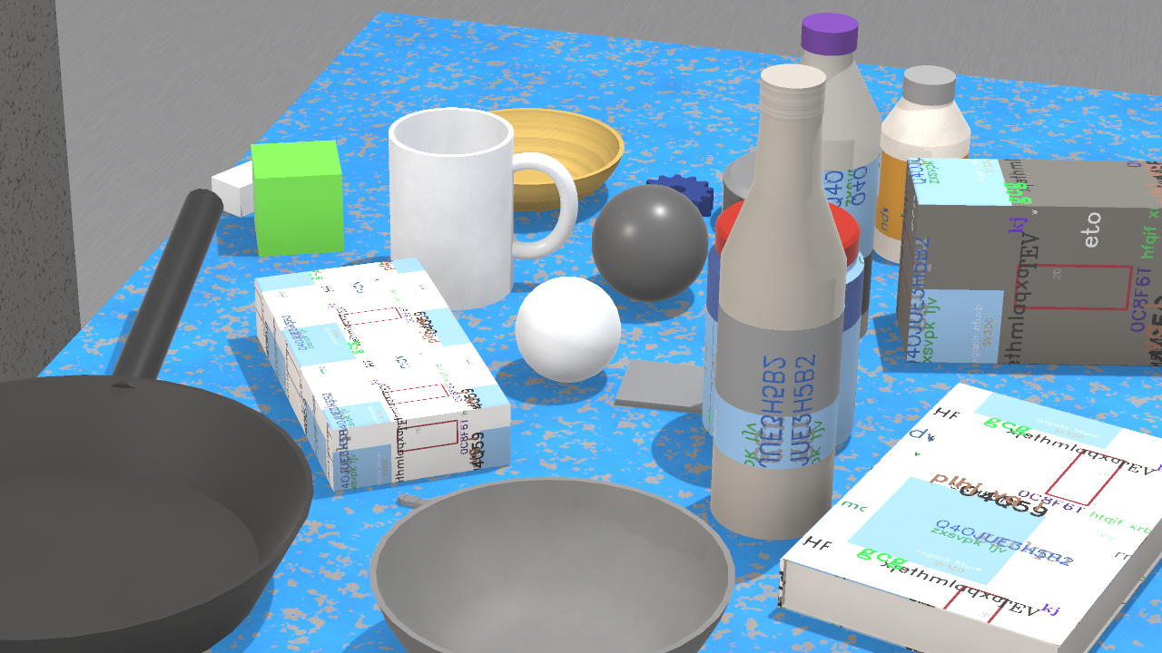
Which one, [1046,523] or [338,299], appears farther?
[338,299]

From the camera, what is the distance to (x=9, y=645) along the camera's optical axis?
117.4 cm

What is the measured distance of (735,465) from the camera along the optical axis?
4.352ft

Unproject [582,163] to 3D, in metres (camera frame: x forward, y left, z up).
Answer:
(1.711, -0.001, 0.102)

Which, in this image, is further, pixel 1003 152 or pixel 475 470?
pixel 1003 152

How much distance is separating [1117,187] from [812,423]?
27.4 cm

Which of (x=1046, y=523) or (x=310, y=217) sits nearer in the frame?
(x=1046, y=523)

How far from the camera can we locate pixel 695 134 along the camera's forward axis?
1.781 metres

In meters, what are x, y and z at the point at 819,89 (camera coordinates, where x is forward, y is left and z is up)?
(1.250, -0.109, 0.108)

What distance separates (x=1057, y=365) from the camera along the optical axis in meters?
1.503

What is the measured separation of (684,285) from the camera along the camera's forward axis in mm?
1545

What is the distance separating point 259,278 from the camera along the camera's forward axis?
1.502 m

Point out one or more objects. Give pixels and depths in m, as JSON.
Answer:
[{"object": "box", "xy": [381, 374], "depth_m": 1.406}]

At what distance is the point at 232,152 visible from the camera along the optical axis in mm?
3237

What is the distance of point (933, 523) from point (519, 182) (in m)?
0.426

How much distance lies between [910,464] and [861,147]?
0.202 m

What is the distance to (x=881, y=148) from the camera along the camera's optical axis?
5.252 ft

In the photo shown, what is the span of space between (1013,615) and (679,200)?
1.288 ft
